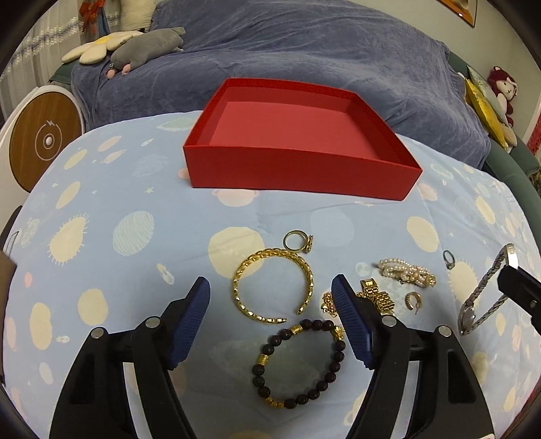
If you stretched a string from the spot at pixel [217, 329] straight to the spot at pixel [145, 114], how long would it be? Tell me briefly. Around 91.1 centimeters.
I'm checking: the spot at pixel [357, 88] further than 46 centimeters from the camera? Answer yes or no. Yes
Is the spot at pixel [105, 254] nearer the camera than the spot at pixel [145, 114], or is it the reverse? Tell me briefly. The spot at pixel [105, 254] is in front.
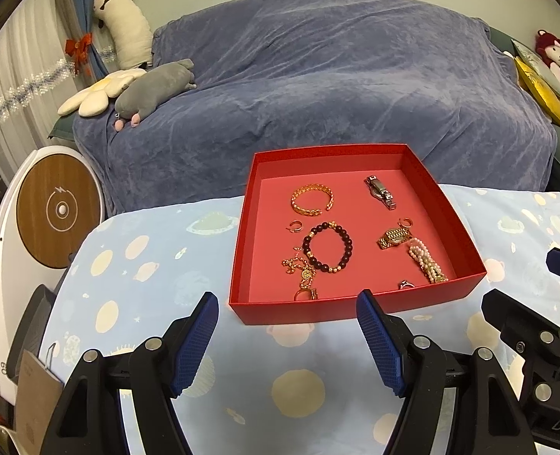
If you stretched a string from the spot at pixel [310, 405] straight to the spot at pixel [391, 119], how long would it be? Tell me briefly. Around 75.6 centimeters.
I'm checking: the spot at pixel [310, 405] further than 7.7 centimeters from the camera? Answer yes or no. Yes
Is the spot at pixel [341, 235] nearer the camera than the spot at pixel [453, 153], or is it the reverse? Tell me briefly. The spot at pixel [341, 235] is in front.
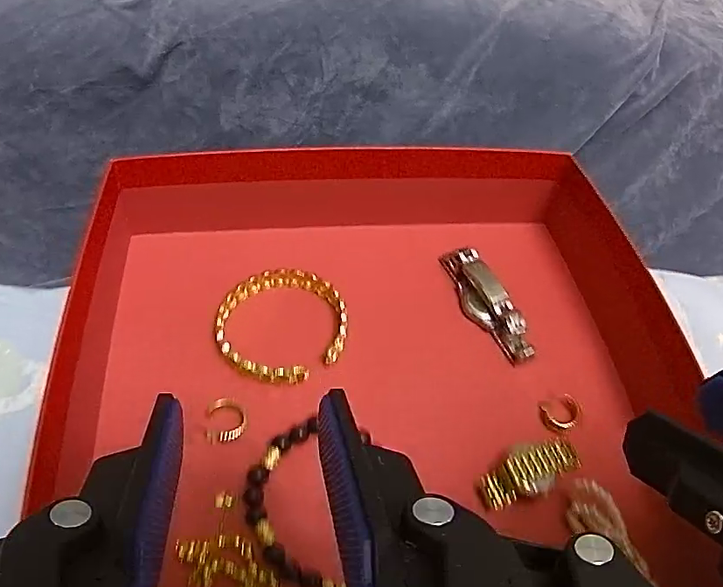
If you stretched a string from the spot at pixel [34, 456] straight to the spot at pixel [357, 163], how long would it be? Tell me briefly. Around 19.1 centimeters.
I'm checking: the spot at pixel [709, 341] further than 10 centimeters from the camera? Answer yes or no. Yes
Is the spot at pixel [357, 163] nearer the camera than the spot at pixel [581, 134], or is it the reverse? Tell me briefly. The spot at pixel [357, 163] is in front.
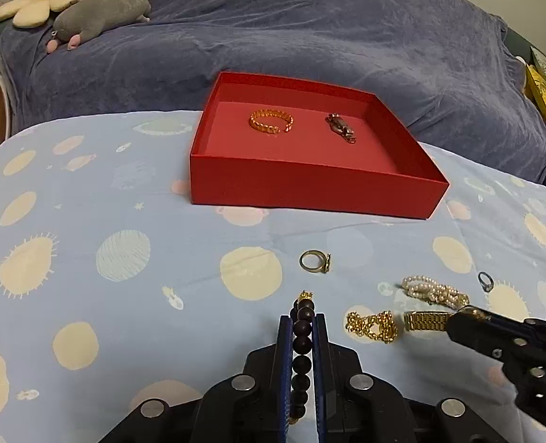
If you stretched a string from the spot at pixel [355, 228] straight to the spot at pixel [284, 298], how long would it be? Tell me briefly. Around 10.0 centimeters.
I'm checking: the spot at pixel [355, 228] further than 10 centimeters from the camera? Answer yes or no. Yes
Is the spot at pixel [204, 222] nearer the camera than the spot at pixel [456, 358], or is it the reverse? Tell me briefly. The spot at pixel [456, 358] is in front.
